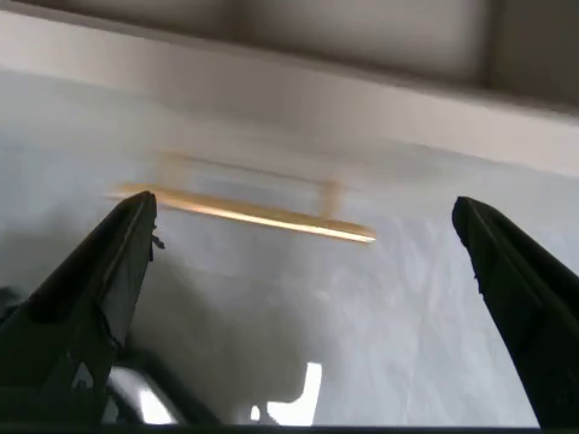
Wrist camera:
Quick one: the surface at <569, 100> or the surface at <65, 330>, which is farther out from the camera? Between the surface at <65, 330> and the surface at <569, 100>, the greater distance from the camera belongs to the surface at <569, 100>.
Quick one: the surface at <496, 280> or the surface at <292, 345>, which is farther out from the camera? Between the surface at <292, 345> and the surface at <496, 280>, the greater distance from the camera belongs to the surface at <292, 345>.
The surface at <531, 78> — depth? Measured from the camera, the surface at <531, 78> is 24.1 cm away.
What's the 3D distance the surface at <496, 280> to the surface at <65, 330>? In the real scene, the surface at <496, 280> and the surface at <65, 330> are separated by 9.9 cm, point to point.
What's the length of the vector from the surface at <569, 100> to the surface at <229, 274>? Taking depth into account, the surface at <569, 100> and the surface at <229, 274> are 22.8 cm apart.
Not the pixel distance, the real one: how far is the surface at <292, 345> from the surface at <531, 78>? The straight-line distance between the surface at <292, 345> and the surface at <531, 78> is 23.4 cm.
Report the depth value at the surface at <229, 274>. From where the picture was taken, the surface at <229, 274> is about 28.4 cm away.
